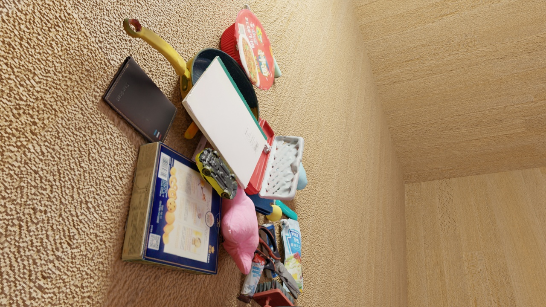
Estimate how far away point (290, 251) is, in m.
1.01
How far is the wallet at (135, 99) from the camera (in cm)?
62.6
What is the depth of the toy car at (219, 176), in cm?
68.4
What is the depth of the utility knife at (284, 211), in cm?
105.5
